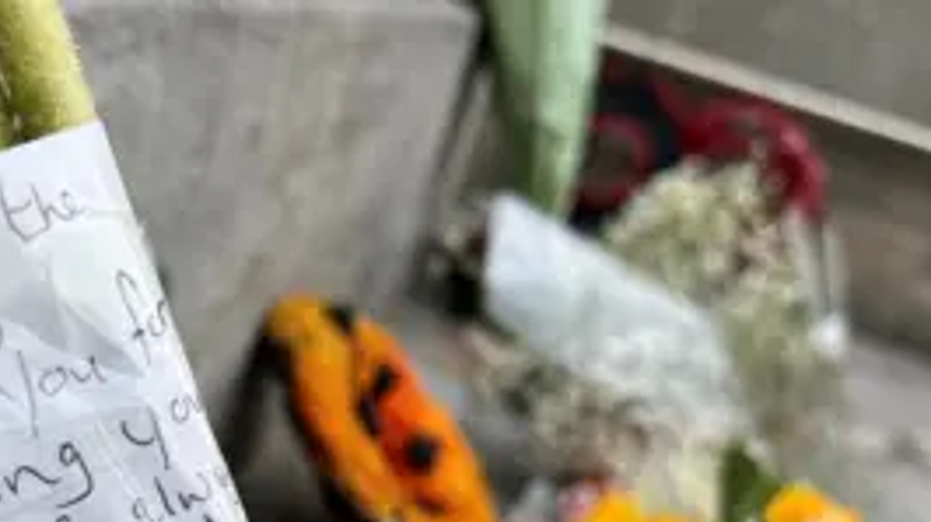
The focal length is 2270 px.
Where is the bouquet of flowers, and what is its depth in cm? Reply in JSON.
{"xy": [747, 285], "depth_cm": 135.6}
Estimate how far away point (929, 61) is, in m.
1.92
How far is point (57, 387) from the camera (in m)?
0.60
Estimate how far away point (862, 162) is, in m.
1.99
